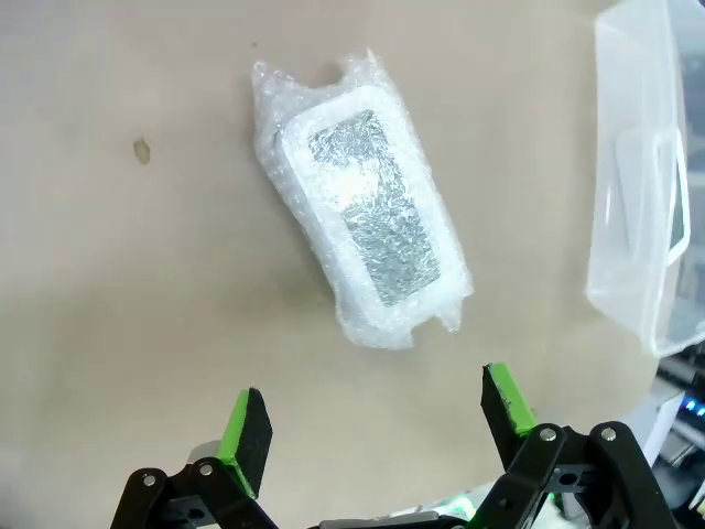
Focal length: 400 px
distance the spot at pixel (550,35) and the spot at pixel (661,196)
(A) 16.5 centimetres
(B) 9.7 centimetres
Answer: A
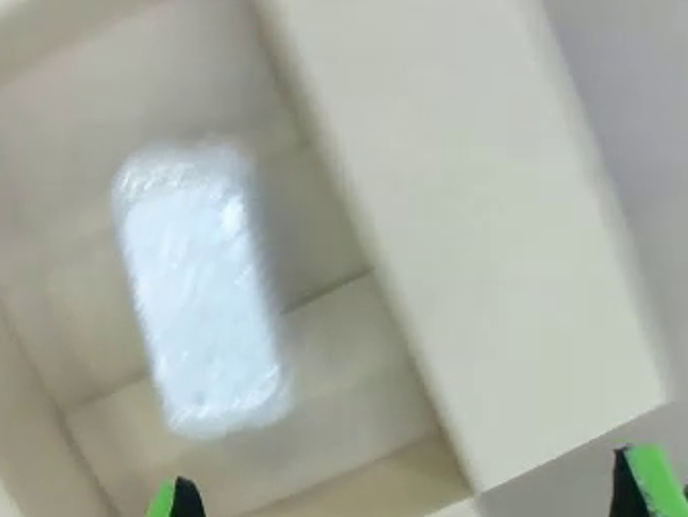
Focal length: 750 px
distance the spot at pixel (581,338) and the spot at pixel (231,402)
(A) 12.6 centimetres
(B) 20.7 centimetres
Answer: B
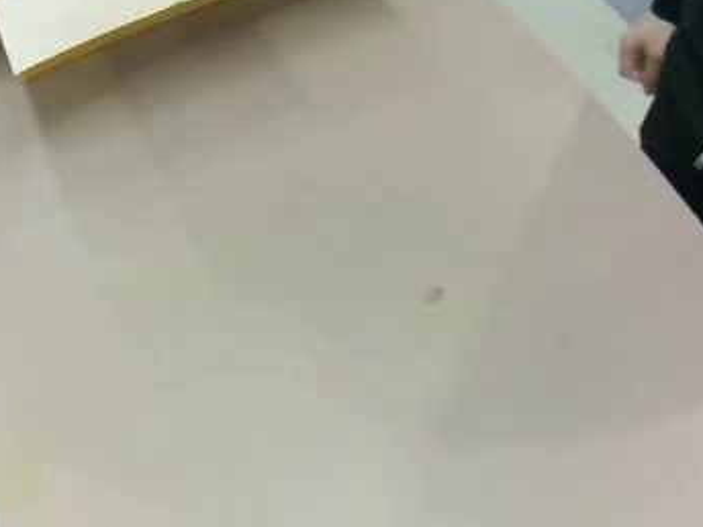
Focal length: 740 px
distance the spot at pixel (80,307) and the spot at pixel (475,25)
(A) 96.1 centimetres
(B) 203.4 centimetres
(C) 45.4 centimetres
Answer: C
